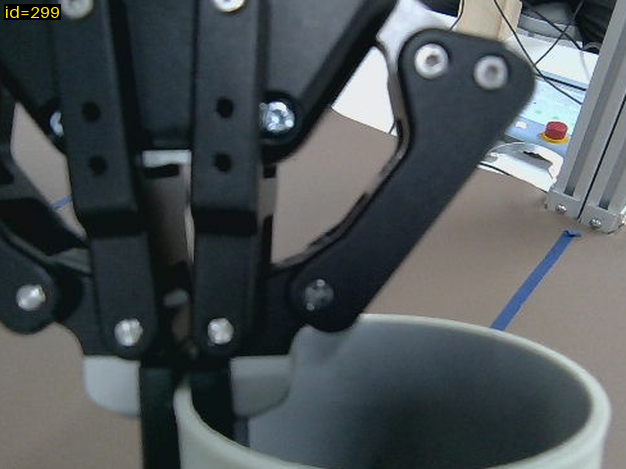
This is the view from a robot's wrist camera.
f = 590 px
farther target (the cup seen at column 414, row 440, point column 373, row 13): cup seen at column 414, row 440
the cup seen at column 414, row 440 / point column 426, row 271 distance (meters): 0.356
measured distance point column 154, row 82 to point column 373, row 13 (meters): 0.042
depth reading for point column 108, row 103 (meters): 0.105
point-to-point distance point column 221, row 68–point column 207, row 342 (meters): 0.052
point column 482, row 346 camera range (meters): 0.149
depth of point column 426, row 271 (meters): 0.510
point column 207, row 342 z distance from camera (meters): 0.116
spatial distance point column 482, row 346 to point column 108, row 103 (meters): 0.104
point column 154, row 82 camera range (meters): 0.108
